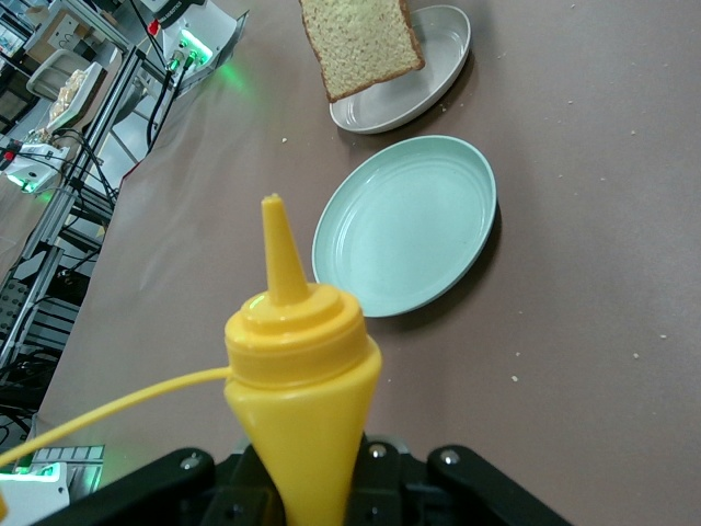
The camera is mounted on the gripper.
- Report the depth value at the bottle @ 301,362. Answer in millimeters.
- 104 millimeters or so.
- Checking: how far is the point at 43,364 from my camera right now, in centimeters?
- 133.0 centimeters, roughly.
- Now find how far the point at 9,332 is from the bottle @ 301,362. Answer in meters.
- Approximately 1.586 meters.
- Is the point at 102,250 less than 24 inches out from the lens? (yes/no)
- no
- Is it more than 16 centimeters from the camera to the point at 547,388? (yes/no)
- yes
